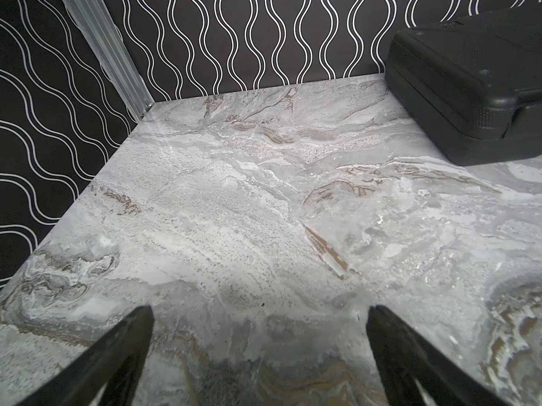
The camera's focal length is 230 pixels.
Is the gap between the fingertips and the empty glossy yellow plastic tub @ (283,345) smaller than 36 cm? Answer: This photo doesn't show any empty glossy yellow plastic tub.
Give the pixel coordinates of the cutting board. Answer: I can't tell, because I don't see any cutting board.
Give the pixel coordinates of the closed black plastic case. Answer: (491,76)
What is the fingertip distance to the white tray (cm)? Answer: I don't see a white tray.
